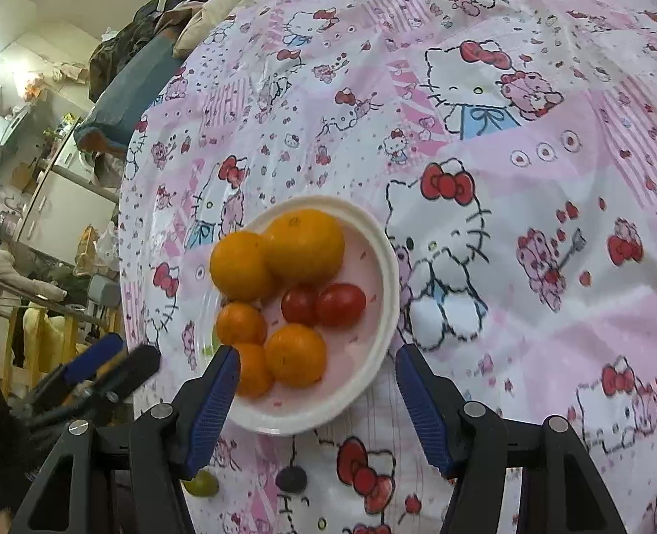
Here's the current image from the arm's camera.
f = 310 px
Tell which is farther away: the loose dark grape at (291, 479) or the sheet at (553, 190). loose dark grape
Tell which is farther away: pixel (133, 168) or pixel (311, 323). pixel (133, 168)
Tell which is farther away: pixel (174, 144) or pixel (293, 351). pixel (174, 144)
